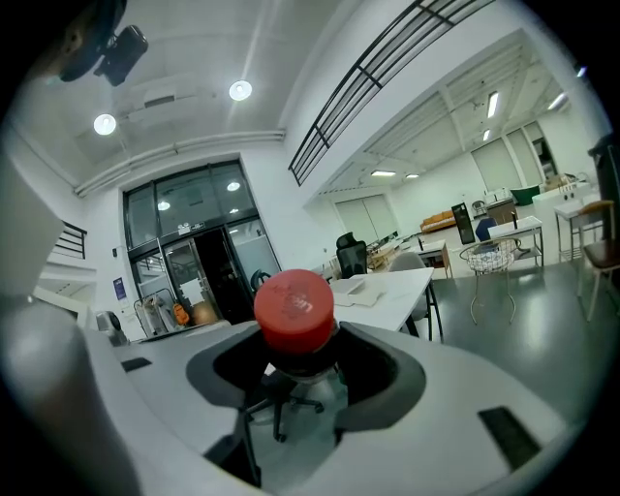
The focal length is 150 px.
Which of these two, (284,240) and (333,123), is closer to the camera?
(333,123)

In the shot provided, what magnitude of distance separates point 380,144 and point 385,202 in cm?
406.4

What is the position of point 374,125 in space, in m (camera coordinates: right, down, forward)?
(0.959, -1.785, 1.589)

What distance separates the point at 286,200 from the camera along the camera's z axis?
377.5 cm

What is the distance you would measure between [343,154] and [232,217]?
9.357 ft

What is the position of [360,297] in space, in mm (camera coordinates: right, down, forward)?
(279, 241, 710)

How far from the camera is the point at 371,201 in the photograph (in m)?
5.56

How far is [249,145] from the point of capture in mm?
3543

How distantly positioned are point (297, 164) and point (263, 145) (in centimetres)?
131.8

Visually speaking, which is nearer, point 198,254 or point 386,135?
point 386,135

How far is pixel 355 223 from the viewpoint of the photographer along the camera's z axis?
4938mm

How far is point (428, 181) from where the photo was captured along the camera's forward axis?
445.5 centimetres

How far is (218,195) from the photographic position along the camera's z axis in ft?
11.01

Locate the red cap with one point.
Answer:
(293, 309)

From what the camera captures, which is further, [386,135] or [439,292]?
[386,135]

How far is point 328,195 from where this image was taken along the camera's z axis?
443.4 cm

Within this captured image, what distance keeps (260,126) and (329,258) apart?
13.276 feet

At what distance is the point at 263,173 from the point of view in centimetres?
361.5
